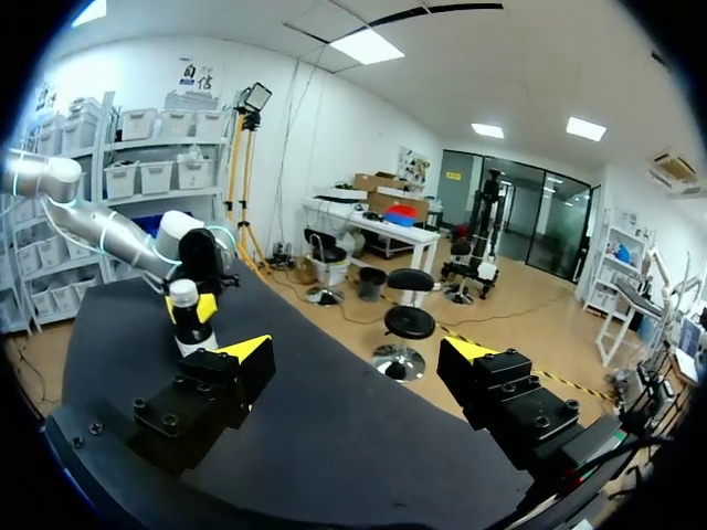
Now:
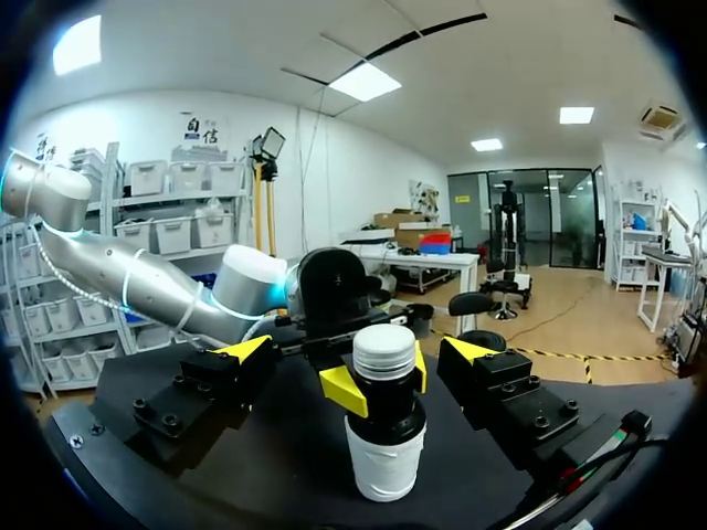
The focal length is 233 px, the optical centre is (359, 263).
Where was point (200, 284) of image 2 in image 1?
[148, 236]
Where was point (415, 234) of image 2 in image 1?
[391, 201]
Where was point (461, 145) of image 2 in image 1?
[461, 124]
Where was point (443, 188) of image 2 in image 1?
[436, 160]
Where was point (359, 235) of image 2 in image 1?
[331, 192]
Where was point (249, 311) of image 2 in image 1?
[174, 258]
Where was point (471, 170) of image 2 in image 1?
[467, 150]
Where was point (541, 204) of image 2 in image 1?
[532, 202]
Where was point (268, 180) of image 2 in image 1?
[251, 130]
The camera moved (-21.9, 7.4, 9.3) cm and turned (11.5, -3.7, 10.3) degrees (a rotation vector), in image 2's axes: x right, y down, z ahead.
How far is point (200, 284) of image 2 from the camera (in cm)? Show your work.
In image 1: (148, 236)
Lens distortion: too large to triangulate
Depth by eye ~ 30.0 cm
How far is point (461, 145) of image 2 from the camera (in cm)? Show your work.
In image 1: (461, 124)
Lens distortion: too large to triangulate
Depth by eye ~ 354.9 cm
